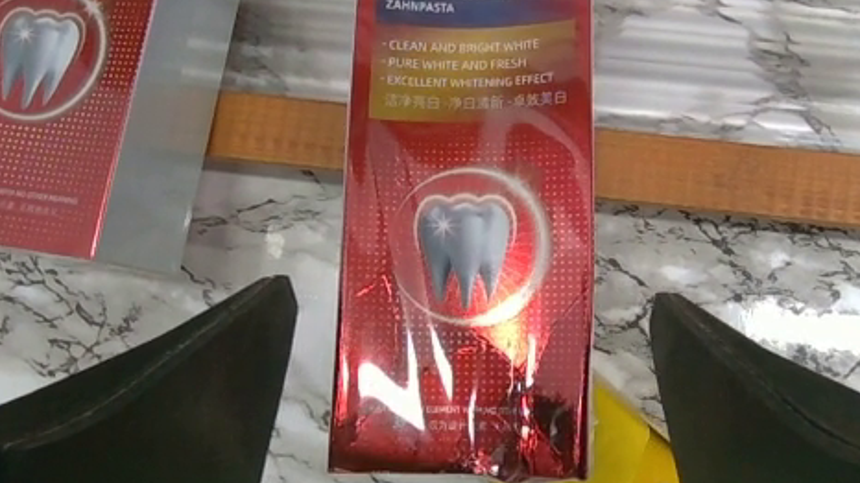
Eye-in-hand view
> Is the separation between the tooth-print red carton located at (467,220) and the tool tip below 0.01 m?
nope
